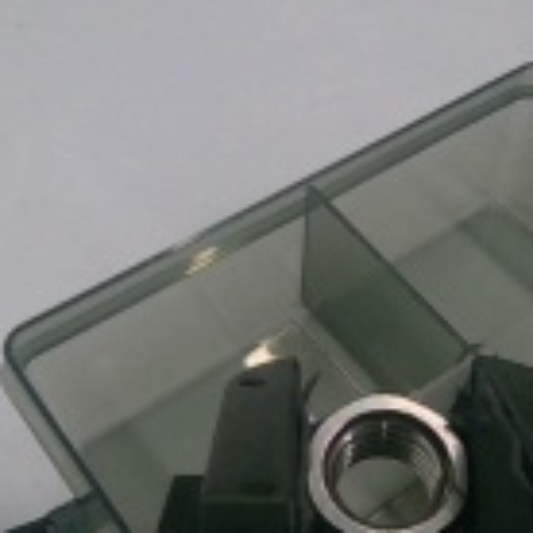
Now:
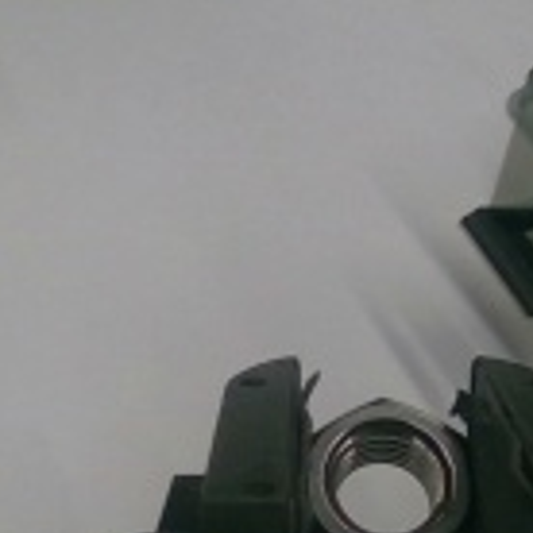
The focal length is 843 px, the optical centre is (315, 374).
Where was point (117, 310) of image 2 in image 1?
out of view
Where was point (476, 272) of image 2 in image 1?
out of view
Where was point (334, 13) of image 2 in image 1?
out of view
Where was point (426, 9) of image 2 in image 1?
[12, 146]
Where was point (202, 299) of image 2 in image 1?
out of view
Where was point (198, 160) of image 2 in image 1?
out of view
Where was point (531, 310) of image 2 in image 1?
out of view
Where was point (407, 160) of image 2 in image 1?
out of view
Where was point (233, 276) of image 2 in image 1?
out of view
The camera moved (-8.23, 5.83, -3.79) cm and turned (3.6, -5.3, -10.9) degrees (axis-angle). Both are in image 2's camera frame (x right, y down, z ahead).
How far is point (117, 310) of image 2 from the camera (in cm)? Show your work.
Match in image 1: out of view, so can't triangulate
Depth ≈ 18.9 cm
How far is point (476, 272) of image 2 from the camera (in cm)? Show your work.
Match in image 1: out of view, so can't triangulate
Depth ≈ 20.4 cm
